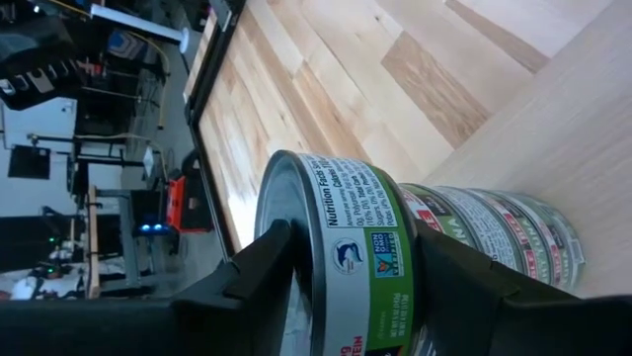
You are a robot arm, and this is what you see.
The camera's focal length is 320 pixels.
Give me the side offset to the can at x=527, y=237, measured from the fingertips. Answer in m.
right: 0.096 metres

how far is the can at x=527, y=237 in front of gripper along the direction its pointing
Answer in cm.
4.6 centimetres

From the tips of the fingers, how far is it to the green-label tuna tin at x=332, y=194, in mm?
23 millimetres

